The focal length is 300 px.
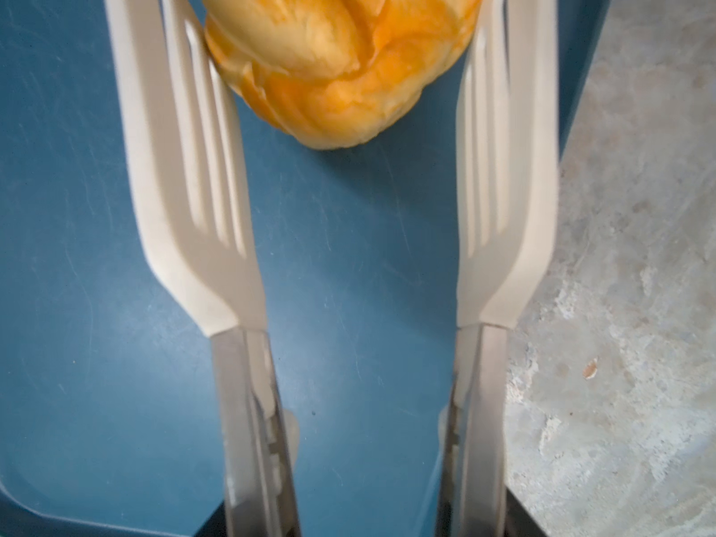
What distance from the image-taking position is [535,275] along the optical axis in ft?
0.214

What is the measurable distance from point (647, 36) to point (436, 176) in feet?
0.327

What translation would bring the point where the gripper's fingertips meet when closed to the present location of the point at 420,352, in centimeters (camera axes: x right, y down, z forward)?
(3.2, -1.6, 6.2)

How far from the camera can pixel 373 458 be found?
0.543ft

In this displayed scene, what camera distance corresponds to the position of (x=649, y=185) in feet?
0.462

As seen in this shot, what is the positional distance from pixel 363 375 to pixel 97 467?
6.37 inches

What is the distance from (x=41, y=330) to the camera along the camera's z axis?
0.151 meters

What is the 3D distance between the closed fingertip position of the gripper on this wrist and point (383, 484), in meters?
0.102

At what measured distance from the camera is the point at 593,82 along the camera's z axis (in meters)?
0.133

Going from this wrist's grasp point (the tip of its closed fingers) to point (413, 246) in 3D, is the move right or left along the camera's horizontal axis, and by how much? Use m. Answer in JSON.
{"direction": "right", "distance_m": 0.025}

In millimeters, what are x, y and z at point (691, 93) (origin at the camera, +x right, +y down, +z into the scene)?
(144, -70, 133)

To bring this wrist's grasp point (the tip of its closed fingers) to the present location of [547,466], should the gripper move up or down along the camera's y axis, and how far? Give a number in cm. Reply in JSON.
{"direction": "down", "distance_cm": 5.6}

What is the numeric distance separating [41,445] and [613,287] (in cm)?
31.9

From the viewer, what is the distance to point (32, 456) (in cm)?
16.8

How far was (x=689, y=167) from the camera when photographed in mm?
139

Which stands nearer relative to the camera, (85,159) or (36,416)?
(85,159)

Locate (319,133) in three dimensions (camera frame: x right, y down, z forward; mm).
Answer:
(-11, -34, 86)

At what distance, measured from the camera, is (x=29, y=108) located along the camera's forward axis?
0.430ft

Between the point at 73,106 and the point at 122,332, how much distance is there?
9.4 cm

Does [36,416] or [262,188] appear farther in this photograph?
[36,416]

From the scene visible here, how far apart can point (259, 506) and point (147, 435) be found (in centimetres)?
15.2

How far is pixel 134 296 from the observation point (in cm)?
14.6

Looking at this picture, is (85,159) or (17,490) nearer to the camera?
(85,159)

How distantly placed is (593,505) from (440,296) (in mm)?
169

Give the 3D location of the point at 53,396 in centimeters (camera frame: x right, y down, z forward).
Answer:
(-16.2, 6.3, 15.9)
